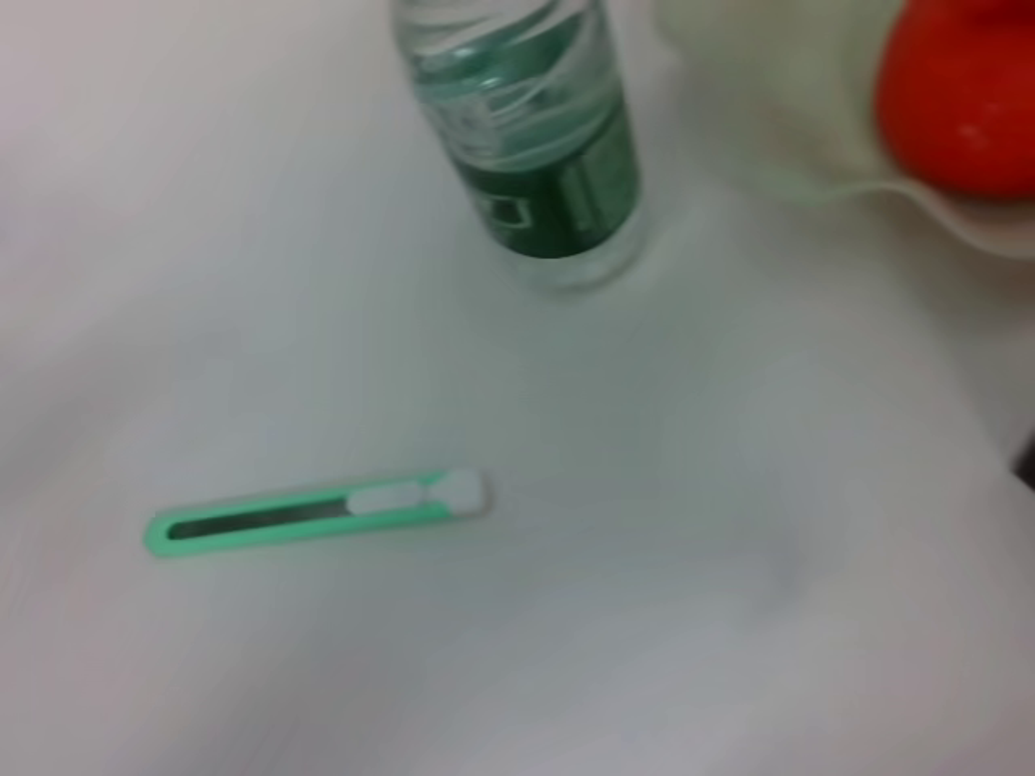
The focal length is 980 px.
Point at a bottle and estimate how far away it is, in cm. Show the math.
Location: (534, 130)
Edges: (446, 154), (629, 114)
Size in the image = √((629 − 446)² + (154 − 114)²) = 187 px
True size ≈ 5.7 cm
Distance = focal length × true size / size in the image = 980 × 5.7 / 187 = 29.9 cm
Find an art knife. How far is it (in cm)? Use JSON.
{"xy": [316, 513], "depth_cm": 34.4}
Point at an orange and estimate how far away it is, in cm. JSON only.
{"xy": [964, 80], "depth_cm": 30.2}
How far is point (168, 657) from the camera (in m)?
0.345
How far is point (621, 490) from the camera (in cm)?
32.9
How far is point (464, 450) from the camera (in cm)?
34.9
